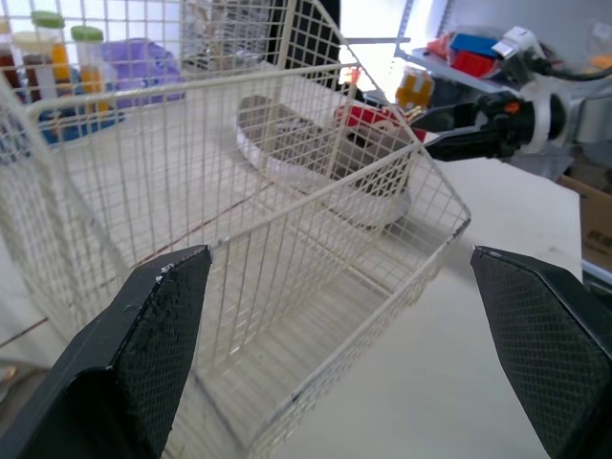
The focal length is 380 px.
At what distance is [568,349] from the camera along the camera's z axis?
6.4cm

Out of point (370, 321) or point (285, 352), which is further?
point (285, 352)

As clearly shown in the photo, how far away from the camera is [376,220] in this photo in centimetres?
39.2

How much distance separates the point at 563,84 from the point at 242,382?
393 mm

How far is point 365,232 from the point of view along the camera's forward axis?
398 mm

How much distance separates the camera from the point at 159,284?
70 mm

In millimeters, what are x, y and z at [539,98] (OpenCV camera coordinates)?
(221, -125, 359)

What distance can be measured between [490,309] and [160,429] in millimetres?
78

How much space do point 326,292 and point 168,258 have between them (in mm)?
279

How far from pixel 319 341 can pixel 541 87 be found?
0.318m

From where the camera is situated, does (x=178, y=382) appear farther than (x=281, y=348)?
No

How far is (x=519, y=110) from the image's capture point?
0.361 meters

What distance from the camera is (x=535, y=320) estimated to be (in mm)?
73

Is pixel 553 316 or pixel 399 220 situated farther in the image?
pixel 399 220

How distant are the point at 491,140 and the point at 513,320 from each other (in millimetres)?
337

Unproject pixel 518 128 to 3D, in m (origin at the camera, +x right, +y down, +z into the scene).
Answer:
(0.202, -0.098, 0.362)

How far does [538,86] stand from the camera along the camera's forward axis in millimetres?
362

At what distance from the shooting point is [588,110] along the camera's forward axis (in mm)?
350

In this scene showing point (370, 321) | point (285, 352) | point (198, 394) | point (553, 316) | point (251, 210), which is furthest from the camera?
point (251, 210)

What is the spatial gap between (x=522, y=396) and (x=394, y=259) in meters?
0.336

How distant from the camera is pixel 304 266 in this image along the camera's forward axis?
37.3 cm

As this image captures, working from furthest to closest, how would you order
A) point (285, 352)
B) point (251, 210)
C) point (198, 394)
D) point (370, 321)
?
point (251, 210)
point (285, 352)
point (370, 321)
point (198, 394)

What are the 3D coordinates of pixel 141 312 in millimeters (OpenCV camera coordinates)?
(-28, 14, 64)
